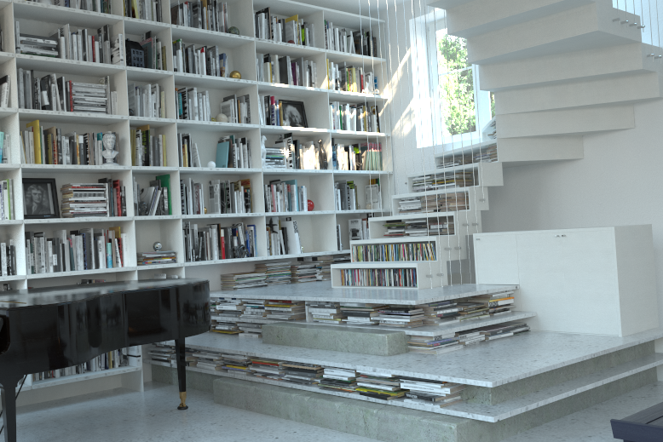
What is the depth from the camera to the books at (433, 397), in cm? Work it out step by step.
Edges: (405, 396), (460, 398)
True span across the line of sight ≈ 27.8 cm
Span in the image = √((460 − 405)² + (398 − 396)²) = 55 px
Focal length ≈ 760 px
Distance = focal length × true span ÷ span in the image = 760 × 27.8 ÷ 55 = 384.1 cm
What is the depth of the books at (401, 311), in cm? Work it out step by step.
Edges: (379, 309), (423, 311)
True span across the line of sight ≈ 26.7 cm
Span in the image = √((423 − 379)² + (311 − 309)²) = 44 px
Distance = focal length × true span ÷ span in the image = 760 × 26.7 ÷ 44 = 461.2 cm
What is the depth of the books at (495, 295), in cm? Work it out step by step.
Edges: (470, 297), (513, 293)
True span across the line of sight ≈ 28.9 cm
Span in the image = √((513 − 470)² + (297 − 293)²) = 43 px
Distance = focal length × true span ÷ span in the image = 760 × 28.9 ÷ 43 = 510.8 cm
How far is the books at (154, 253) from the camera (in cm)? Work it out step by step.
Edges: (137, 255), (176, 253)
True span across the line of sight ≈ 29.6 cm
Span in the image = √((176 − 137)² + (255 − 253)²) = 39 px
Distance = focal length × true span ÷ span in the image = 760 × 29.6 ÷ 39 = 576.8 cm
